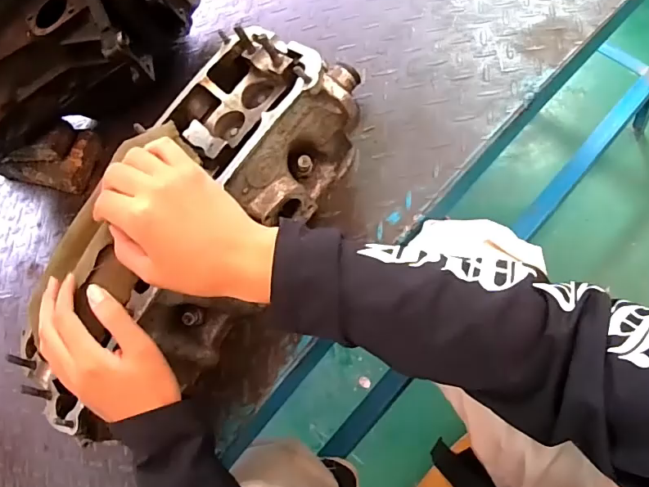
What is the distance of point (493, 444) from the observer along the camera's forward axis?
1.268ft

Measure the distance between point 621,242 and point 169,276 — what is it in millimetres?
1039

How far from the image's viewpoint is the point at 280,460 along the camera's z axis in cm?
65.4

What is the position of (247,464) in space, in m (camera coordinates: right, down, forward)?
(-0.107, 0.260, 0.568)

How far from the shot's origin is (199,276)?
0.323m

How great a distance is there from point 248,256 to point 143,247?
73mm

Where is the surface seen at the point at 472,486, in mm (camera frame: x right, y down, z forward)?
(161, 293, 535)

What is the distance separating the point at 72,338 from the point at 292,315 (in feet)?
0.548

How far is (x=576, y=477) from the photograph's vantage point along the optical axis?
0.346 meters

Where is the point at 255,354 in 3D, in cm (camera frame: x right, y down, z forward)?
(-7.1, 10.6, 48.3)

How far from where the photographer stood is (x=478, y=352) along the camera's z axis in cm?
29.6

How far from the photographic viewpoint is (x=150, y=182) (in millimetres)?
324

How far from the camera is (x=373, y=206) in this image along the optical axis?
48.6 cm

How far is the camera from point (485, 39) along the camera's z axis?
0.514m

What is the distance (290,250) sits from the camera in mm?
318
